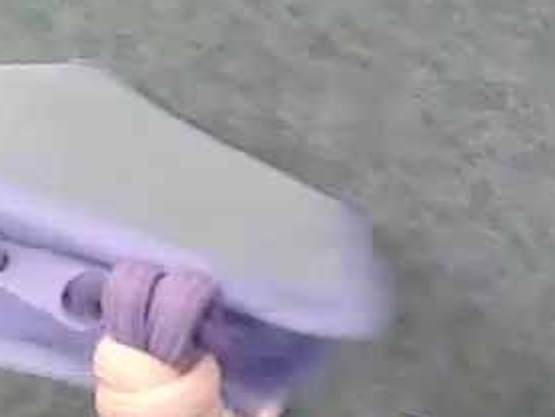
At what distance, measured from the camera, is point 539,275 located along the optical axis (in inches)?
14.09

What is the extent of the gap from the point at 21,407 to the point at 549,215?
215 millimetres

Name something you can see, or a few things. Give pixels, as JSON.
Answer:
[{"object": "pouch", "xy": [53, 171]}, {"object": "pink-and-purple zip pull cord", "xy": [159, 415]}]

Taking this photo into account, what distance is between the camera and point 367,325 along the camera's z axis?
34.0 cm

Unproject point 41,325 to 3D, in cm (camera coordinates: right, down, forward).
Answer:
(-3.9, 1.9, 14.6)

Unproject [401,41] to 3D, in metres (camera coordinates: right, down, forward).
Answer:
(0.050, -0.068, 0.389)

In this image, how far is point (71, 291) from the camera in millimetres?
133

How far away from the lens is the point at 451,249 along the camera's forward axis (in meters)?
0.357

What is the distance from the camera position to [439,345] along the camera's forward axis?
34.1 cm

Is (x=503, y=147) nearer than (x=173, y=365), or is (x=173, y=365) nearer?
(x=173, y=365)

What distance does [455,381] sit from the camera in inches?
13.26

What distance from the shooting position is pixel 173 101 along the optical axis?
1.194 feet

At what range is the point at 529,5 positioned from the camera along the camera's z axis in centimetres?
40.4

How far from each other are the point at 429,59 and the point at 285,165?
0.078 meters

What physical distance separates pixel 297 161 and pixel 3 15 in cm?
13.2

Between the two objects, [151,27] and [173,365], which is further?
[151,27]
